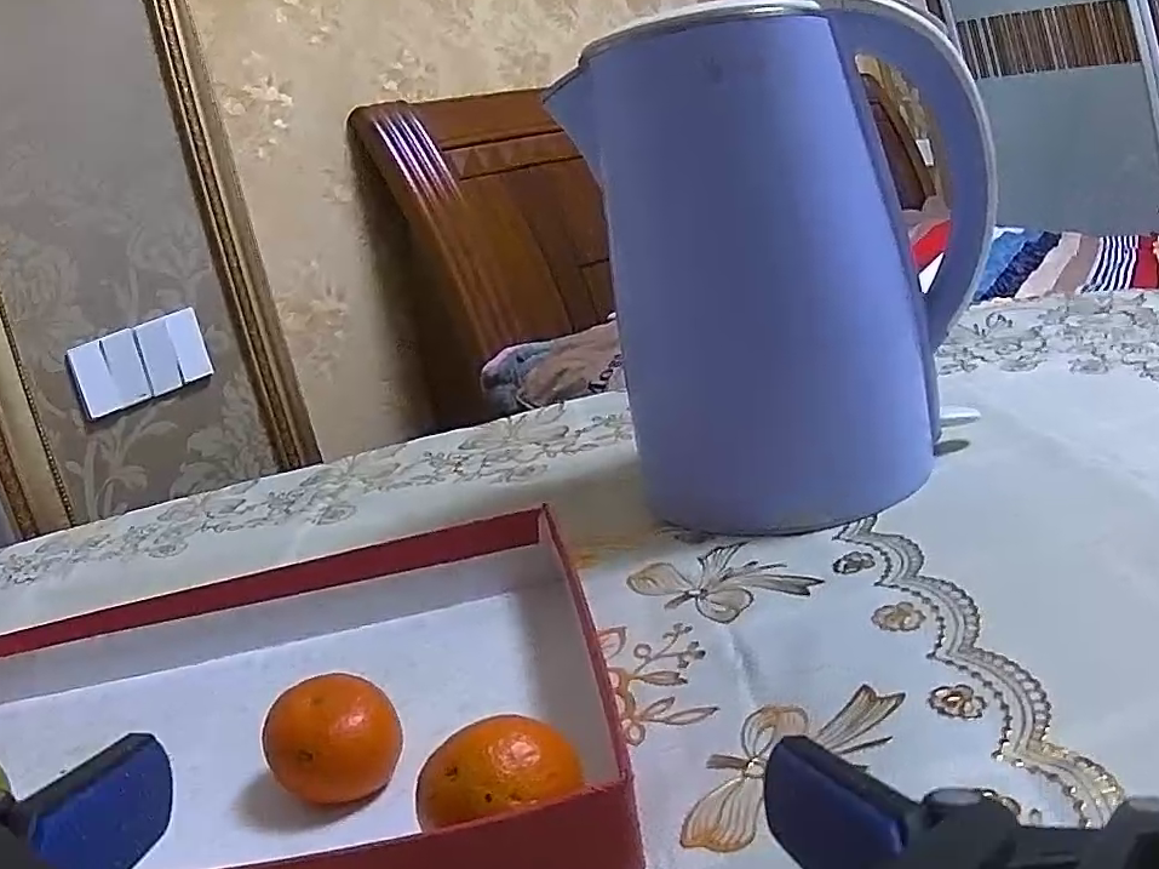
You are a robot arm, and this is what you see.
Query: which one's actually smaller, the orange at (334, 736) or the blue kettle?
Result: orange
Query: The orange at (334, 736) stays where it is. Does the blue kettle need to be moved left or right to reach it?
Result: left
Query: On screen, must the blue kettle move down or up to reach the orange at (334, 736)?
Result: down
